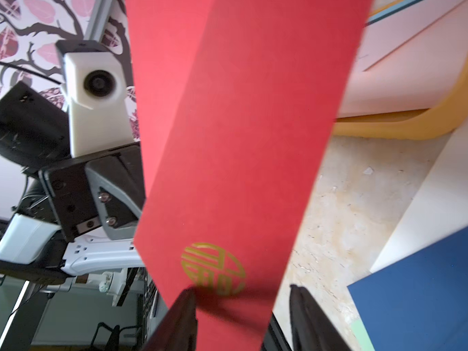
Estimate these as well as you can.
[INFO] left/right shift for the pink envelope seen at (407, 81): 19.1 cm right.
[INFO] lateral gap from the jaws to the red envelope seen at (254, 66): 0.2 cm right.
[INFO] remaining stroke from fingertips to the pink envelope seen at (407, 81): 22.1 cm.
